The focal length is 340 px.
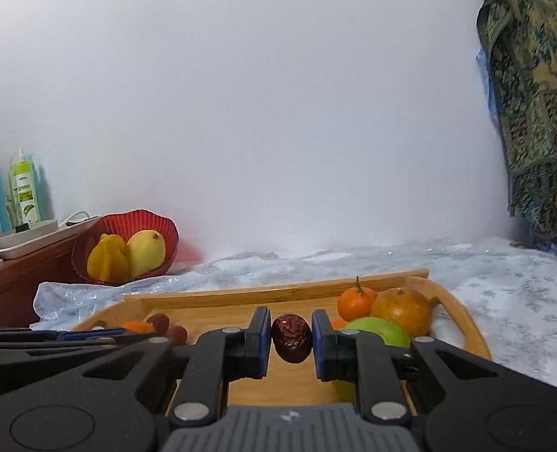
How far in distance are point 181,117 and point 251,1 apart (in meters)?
0.30

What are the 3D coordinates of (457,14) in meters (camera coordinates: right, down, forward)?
(0.386, -0.470, 0.556)

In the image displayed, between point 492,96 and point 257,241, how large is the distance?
0.60 metres

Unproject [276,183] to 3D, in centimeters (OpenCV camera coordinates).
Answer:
(-0.4, -8.7, 69.3)

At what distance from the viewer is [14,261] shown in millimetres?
453

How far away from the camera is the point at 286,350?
123 millimetres

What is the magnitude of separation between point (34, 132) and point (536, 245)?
1.23 m

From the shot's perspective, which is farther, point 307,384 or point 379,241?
point 379,241

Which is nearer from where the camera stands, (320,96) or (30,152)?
(320,96)

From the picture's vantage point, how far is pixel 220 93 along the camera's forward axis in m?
0.67

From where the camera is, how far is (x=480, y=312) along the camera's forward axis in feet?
0.95

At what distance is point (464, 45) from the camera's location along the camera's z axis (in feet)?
1.87

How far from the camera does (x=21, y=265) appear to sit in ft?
1.49

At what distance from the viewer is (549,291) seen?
299 millimetres

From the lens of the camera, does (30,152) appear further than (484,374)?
Yes

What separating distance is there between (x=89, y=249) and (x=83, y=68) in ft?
1.55

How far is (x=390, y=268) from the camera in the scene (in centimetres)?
46.9

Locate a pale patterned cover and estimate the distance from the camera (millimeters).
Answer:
(545, 307), 266 millimeters
